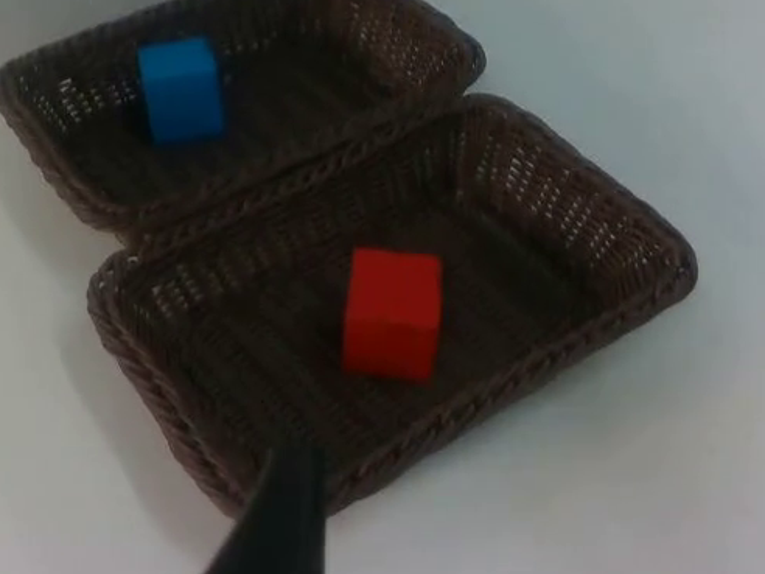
If the items were listed from top to bottom as they appear in the image, would the blue cube located at (179, 89) come before the red cube located at (392, 313)?
Answer: yes
If the wrist camera were aimed at the blue cube located at (179, 89), which way should it pan to aim at the red cube located at (392, 313), right or left?
Answer: right
If this photo were flipped left-to-right, would the red cube located at (392, 313) be to the right or left of the blue cube located at (179, 89)?
Answer: left
